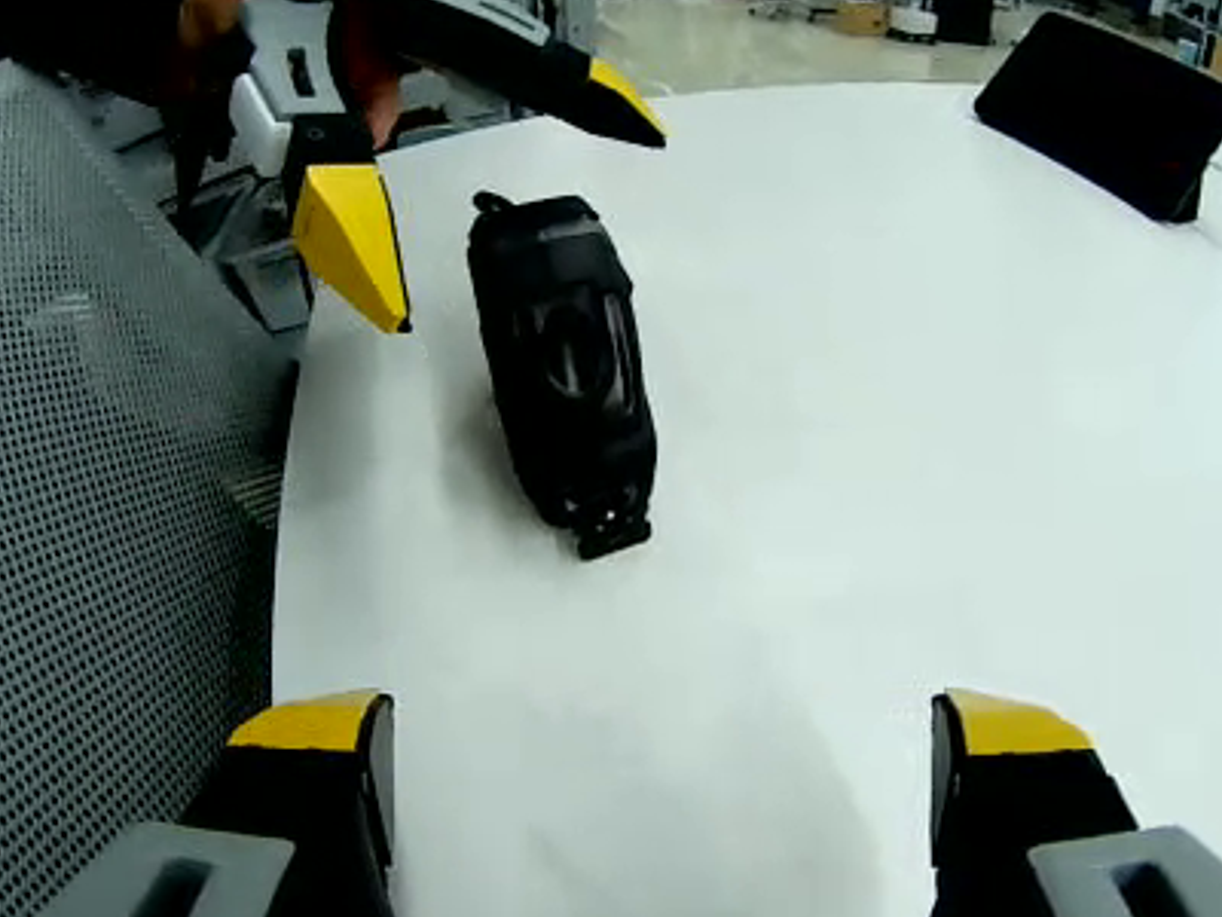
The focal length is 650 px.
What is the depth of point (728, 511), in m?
0.208
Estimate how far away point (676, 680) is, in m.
0.167
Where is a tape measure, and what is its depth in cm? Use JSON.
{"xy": [563, 365], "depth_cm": 17.9}
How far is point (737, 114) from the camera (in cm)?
49.5
